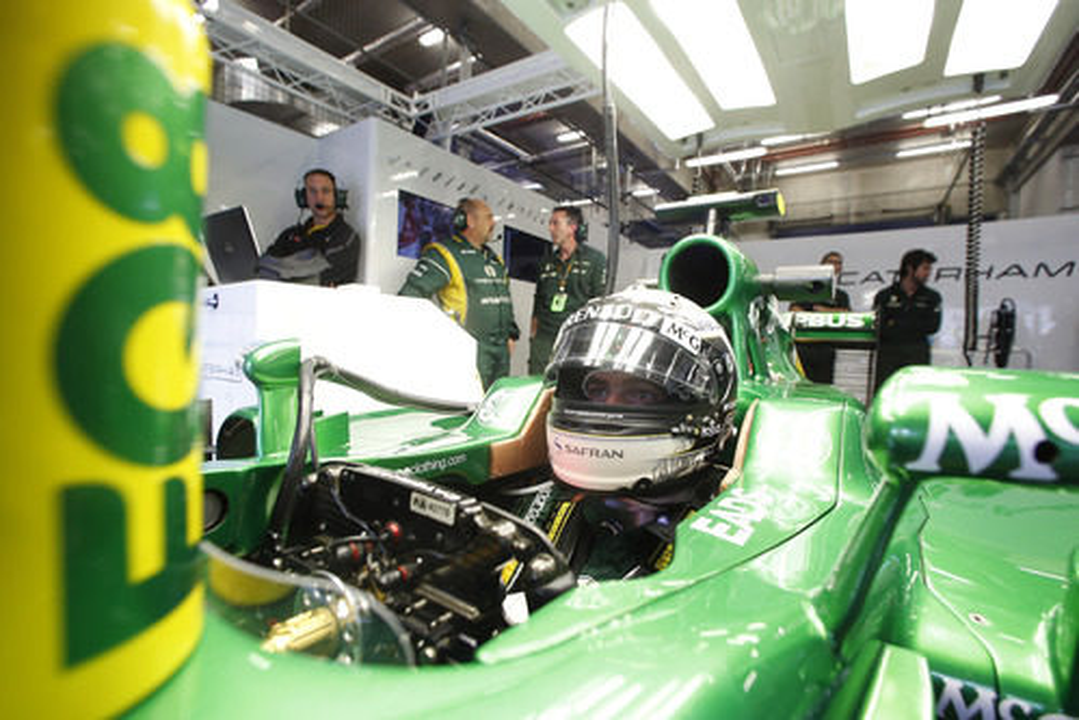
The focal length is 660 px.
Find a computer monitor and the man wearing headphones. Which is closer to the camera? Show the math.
Computer monitor: pixel (232, 245), depth ≈ 259.0 cm
Man wearing headphones: pixel (470, 286), depth ≈ 309.8 cm
Depths: 259.0 < 309.8
Answer: computer monitor
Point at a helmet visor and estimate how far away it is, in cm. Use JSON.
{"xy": [632, 360], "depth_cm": 108.9}
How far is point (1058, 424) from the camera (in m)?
0.66
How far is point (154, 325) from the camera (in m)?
0.49
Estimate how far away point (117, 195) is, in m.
0.49
